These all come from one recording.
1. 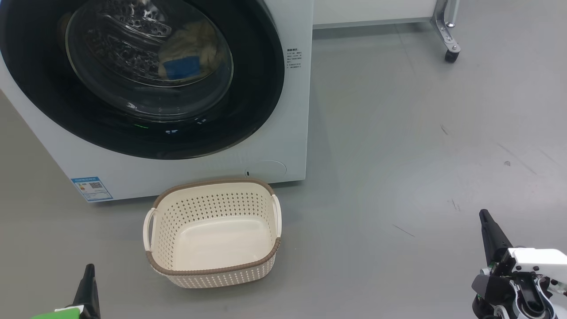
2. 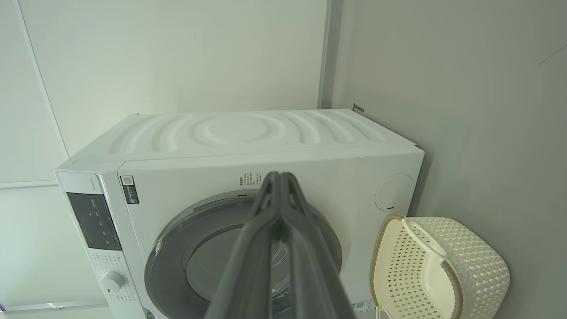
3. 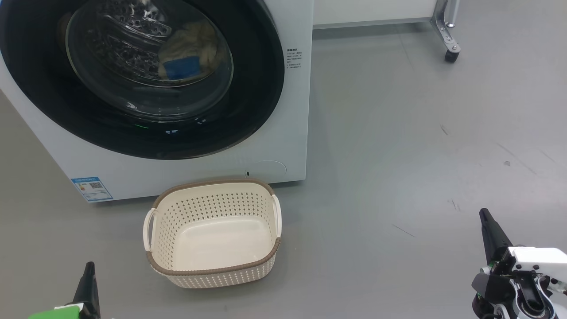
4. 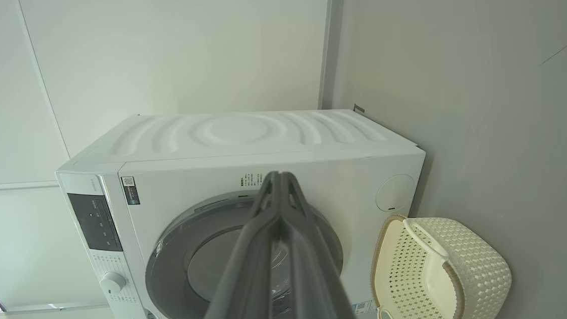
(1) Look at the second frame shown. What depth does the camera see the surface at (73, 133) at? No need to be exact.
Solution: 97 cm
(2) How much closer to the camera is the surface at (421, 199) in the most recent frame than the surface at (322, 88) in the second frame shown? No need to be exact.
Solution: 55 cm
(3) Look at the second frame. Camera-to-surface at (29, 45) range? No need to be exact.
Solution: 85 cm
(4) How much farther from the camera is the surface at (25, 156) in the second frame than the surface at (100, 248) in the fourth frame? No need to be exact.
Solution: 49 cm
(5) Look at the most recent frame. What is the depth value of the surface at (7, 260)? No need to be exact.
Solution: 112 cm
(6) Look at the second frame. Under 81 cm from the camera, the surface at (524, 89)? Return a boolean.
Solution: true
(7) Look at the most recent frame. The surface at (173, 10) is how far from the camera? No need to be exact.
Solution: 90 cm
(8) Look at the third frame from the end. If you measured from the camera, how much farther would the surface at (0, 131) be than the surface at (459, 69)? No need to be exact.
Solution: 40 cm
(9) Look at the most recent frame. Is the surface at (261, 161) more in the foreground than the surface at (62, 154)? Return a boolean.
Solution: true
